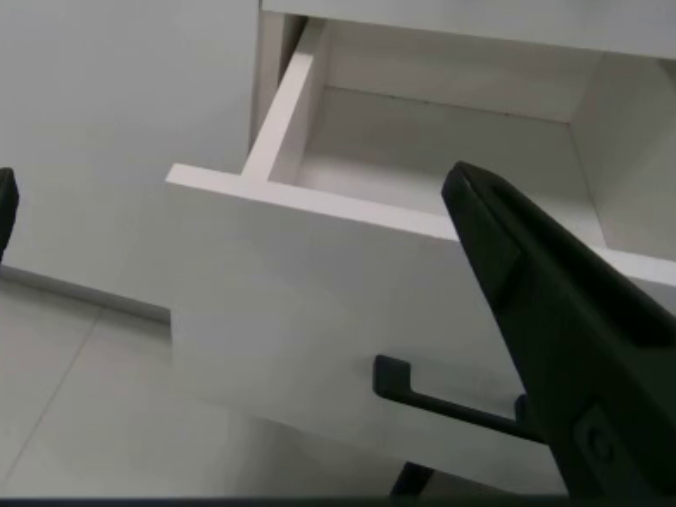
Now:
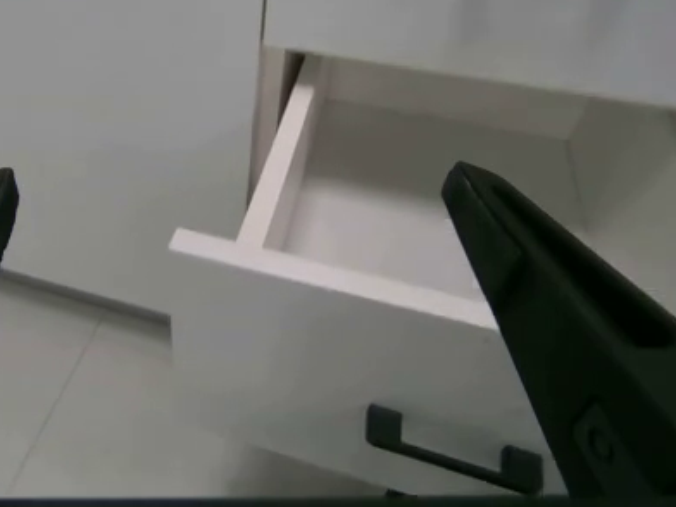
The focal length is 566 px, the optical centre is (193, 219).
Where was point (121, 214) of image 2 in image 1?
[119, 198]
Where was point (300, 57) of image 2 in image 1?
[300, 25]
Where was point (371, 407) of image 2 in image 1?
[378, 358]
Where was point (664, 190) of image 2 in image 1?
[672, 149]
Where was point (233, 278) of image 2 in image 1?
[233, 212]
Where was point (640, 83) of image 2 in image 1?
[643, 35]
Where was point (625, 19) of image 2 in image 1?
out of view
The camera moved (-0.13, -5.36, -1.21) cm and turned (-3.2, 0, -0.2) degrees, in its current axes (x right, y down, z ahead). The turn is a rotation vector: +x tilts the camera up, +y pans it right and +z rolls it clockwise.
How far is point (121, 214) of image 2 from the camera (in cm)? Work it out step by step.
Same point in image 1: (119, 198)
Lens distortion: small
Without the rotation = (119, 198) rotated by (3.2, 0, 0.2) degrees = (119, 166)
Parallax in y = 166 − 214 = -48 px
Pixels from centre = 166 − 219 = -53 px
Depth = (focal length × move down − pixels from centre × move ahead) ÷ parallax = (566 × (-5.36) − (-53) × (-1.21)) ÷ (-48) = (-3033.76 − 64.13) ÷ (-48) = -3097.89 ÷ (-48) = 64.5 cm
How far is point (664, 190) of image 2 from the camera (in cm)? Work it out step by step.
Same point in image 1: (672, 149)
Lens distortion: too large to triangulate
Estimated depth ≈ 43.5 cm
